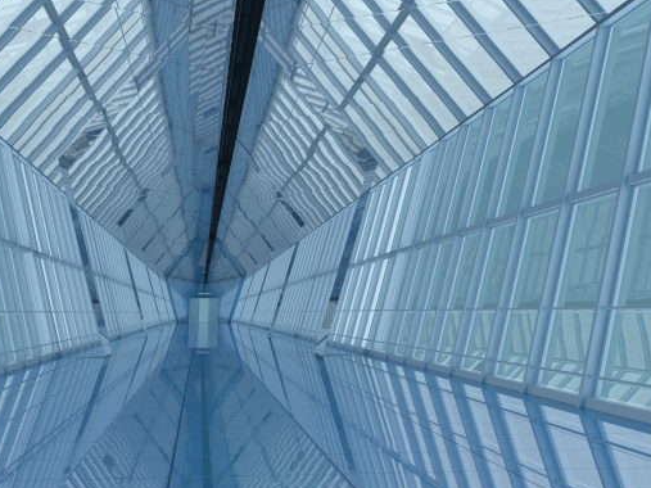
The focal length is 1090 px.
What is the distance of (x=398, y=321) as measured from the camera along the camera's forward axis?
23608mm

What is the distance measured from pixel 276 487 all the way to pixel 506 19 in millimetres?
7535

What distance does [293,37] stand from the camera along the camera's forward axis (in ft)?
37.1

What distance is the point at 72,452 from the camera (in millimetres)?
8145

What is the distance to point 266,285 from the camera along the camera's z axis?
2522 inches

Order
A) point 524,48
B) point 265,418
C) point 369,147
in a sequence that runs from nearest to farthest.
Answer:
point 265,418, point 524,48, point 369,147

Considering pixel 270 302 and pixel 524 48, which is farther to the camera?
pixel 270 302

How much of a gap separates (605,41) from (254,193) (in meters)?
14.9

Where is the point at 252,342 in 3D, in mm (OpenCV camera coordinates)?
(-2333, 2943, 36966)

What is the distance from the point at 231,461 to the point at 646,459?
267 cm

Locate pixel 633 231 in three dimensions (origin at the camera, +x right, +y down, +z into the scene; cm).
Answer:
(839, -38, 3057)

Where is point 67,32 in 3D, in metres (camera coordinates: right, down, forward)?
(-2.94, -2.34, 12.22)

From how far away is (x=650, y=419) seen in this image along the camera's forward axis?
9.95m

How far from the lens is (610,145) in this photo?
32.0 metres

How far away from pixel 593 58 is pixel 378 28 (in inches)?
145

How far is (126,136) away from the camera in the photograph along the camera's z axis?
19686 mm

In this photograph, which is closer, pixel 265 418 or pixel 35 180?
pixel 265 418

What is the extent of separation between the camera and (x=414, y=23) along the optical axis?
11.8m

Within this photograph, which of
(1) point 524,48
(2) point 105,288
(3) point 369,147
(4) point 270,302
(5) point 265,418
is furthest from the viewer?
(4) point 270,302

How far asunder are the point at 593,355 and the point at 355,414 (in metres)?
2.57

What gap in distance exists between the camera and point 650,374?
97.9ft

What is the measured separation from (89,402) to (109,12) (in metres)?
4.26

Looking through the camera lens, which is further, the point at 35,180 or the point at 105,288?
the point at 105,288
